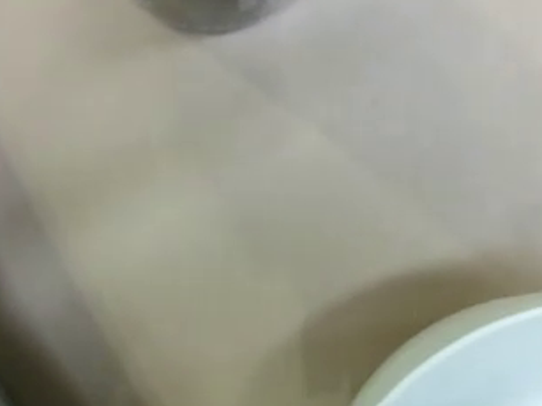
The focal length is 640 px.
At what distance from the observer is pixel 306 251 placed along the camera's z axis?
6.59 inches

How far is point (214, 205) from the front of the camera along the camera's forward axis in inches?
6.34

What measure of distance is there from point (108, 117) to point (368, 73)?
0.07 metres

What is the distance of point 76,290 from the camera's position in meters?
0.16

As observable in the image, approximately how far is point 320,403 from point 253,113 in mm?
81

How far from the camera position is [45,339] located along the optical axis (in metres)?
0.16

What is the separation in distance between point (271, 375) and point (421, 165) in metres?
0.07

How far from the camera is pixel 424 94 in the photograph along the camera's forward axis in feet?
0.55

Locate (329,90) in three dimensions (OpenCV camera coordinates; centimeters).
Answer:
(1.5, -2.9, 16.3)

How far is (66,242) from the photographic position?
0.15 metres

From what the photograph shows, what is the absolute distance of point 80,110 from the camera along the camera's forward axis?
0.15m

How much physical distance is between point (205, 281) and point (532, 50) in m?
0.11

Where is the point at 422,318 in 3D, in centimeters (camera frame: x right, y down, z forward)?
(4.3, 3.2, 17.5)

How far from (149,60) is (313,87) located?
0.04 meters

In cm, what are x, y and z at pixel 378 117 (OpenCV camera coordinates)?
(2.8, -2.3, 16.6)

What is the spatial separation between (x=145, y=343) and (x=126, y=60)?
0.237 ft

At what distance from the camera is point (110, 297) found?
159mm

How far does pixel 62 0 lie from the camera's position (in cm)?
14.7
